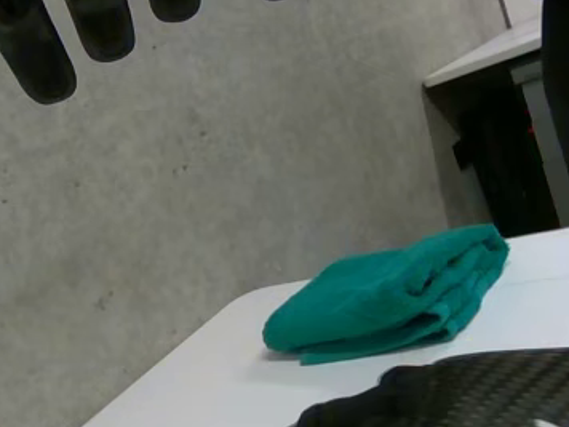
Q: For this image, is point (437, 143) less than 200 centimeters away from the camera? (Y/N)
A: Y
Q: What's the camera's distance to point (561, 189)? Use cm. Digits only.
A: 163.1
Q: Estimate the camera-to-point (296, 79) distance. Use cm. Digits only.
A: 122.0
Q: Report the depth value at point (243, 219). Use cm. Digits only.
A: 100.7
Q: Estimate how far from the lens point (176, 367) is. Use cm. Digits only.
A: 76.6
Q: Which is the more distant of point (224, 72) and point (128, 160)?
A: point (224, 72)
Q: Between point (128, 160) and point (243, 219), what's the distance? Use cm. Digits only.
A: 23.1
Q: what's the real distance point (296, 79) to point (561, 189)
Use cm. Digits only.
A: 83.7
